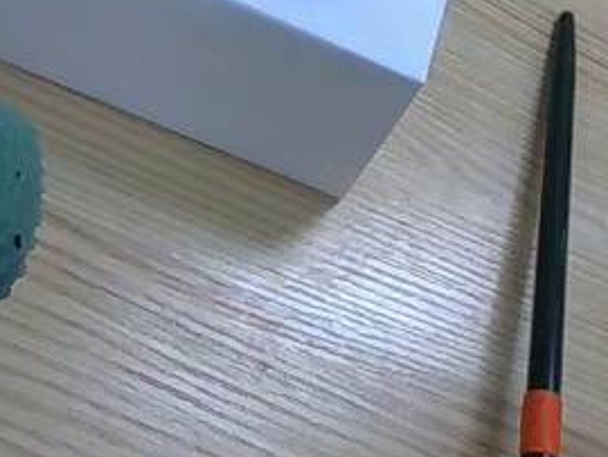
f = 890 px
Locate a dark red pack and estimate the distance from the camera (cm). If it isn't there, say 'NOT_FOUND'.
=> NOT_FOUND
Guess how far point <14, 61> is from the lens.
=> approximately 30.3 cm
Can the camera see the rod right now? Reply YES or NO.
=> YES
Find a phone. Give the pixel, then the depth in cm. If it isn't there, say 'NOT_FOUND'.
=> NOT_FOUND
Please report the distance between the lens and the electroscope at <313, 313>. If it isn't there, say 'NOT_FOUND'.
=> NOT_FOUND
